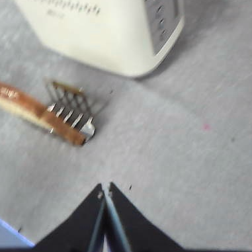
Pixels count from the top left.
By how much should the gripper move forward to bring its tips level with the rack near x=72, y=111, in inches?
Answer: 13.8in
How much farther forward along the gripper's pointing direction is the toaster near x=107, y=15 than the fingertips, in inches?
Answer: 10.9in
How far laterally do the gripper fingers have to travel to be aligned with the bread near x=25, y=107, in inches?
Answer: Left: 3.6in
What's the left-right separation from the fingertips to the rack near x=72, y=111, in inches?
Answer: Left: 2.1in
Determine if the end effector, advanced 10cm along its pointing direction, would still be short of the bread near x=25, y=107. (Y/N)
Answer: Y
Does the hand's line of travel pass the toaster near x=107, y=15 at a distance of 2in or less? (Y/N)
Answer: N
